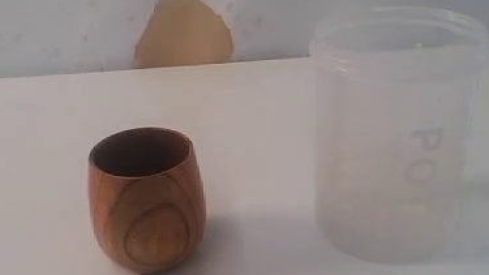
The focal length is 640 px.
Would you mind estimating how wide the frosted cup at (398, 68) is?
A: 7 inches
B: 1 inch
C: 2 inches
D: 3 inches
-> D: 3 inches
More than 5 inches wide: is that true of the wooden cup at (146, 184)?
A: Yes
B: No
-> B: No
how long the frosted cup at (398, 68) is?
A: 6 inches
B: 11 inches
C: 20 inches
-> A: 6 inches
